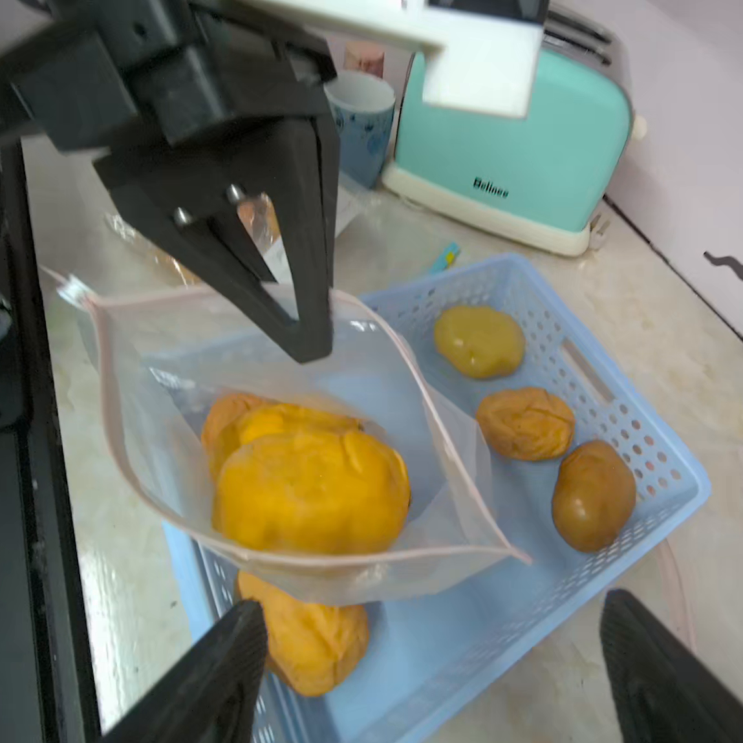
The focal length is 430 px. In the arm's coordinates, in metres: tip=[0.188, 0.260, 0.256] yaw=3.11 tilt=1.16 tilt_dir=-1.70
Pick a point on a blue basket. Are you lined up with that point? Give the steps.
Blue basket: at (447, 642)
Where the gripper would land if lowered vertically: (357, 708)
Error right in the picture ~ 0.057 m
Error up in the picture ~ 0.036 m
Picture right, in the arm's axes = (cos(yaw), sin(yaw)) = (cos(3.11), sin(3.11)) = (-1.000, 0.032)
Picture up, in the arm's axes = (-sin(yaw), cos(yaw)) = (-0.032, -1.000)
Move = error right * picture right + error up * picture up = 0.057 * (-1.000, 0.032) + 0.036 * (-0.032, -1.000) = (-0.058, -0.034) m
Goal = tip + move = (0.188, 0.260) + (-0.058, -0.034) = (0.130, 0.226) m
Distance to move = sqrt((-0.058)**2 + (-0.034)**2) = 0.067 m
Lined up (within 0.02 m)? 0.067 >= 0.02, so no
